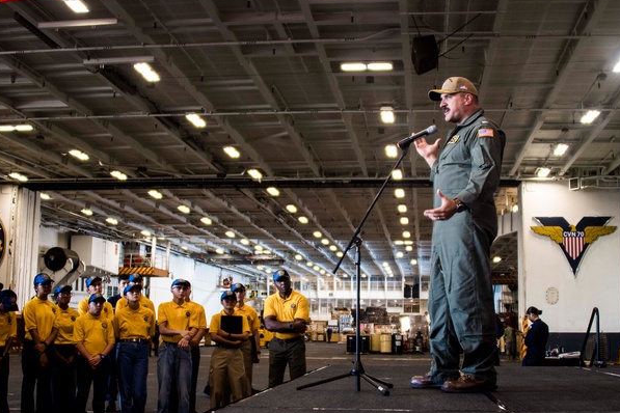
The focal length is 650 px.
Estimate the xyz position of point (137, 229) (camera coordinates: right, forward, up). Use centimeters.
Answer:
(-946, 3620, -129)

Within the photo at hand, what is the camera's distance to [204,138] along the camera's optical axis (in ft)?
63.5

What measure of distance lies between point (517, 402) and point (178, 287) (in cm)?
542

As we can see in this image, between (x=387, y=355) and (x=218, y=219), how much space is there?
10.8 meters

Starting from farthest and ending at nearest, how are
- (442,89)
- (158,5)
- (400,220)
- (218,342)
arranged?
1. (400,220)
2. (158,5)
3. (218,342)
4. (442,89)

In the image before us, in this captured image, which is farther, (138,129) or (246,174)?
(246,174)

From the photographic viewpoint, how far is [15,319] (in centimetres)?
807

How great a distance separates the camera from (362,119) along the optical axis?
17276 millimetres

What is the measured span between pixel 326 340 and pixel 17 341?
37.5m

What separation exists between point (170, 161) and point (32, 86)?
6.94 meters

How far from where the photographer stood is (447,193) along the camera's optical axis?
13.1 ft

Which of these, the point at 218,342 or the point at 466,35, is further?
the point at 466,35

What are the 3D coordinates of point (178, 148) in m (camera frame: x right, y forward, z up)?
(-4.11, 20.56, 1.79)

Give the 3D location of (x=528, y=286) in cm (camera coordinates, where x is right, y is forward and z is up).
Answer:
(681, 2012, -251)

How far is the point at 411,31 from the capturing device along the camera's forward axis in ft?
39.7

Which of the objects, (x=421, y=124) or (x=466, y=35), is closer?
(x=466, y=35)

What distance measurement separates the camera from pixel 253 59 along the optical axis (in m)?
13.6

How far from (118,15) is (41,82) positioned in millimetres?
4474

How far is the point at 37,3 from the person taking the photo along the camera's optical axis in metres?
11.8

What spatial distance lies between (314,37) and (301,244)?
91.5 ft

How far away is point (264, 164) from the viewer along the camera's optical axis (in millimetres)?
21190

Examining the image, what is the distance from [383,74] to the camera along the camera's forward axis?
562 inches

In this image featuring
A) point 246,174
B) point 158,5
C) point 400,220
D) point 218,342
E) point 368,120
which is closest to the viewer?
point 218,342
